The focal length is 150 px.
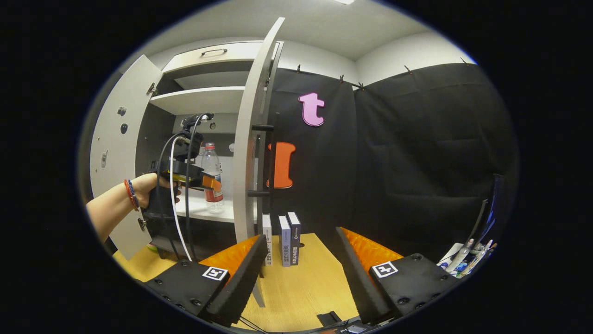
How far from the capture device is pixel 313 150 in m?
1.000

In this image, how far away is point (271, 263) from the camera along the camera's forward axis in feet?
2.089

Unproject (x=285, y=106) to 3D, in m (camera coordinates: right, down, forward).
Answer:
(-0.080, -0.501, 0.940)

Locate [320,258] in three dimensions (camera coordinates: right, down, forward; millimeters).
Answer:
(137, 577, 714)

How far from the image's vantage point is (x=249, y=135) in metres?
0.175

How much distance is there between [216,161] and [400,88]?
122.8cm

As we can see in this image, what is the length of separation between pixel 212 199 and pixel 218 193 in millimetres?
33

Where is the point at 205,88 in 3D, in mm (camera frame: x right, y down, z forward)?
(-324, -329, 373)

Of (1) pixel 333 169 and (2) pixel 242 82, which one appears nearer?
(2) pixel 242 82

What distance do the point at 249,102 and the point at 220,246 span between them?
69.5 centimetres

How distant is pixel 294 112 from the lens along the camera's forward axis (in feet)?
3.146

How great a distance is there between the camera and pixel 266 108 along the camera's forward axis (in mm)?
421

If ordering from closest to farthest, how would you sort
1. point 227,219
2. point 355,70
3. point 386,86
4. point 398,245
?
point 227,219 → point 398,245 → point 386,86 → point 355,70

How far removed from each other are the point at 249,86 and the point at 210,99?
18.33 inches

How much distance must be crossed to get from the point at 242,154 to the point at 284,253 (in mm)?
648

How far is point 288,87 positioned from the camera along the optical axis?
0.943 metres

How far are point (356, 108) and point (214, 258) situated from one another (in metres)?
1.336

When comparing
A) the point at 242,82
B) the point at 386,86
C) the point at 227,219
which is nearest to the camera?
the point at 227,219

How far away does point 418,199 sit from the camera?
0.661m

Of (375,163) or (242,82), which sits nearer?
(242,82)

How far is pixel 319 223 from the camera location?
1036 millimetres

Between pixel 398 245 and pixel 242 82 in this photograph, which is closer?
pixel 242 82

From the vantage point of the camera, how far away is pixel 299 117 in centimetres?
96.9
